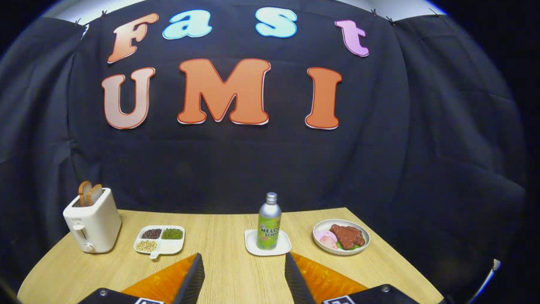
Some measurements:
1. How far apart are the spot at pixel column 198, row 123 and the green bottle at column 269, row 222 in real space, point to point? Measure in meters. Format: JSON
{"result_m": 0.491}
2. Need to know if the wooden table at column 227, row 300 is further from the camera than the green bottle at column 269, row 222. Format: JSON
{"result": false}
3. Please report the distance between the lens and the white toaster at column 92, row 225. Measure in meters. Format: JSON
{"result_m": 0.325}
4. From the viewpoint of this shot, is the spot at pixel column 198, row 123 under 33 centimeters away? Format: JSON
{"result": false}
